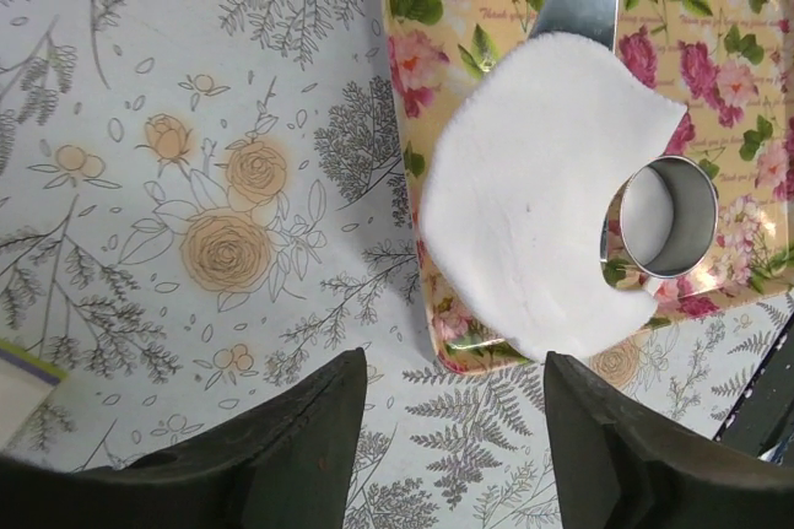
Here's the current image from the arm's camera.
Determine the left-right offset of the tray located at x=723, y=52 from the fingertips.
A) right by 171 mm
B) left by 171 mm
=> A
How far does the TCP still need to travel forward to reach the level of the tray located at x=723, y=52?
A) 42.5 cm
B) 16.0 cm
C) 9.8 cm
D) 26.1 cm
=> D
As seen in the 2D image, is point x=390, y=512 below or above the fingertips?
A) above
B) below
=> B
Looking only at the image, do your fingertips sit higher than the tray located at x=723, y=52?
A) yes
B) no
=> B
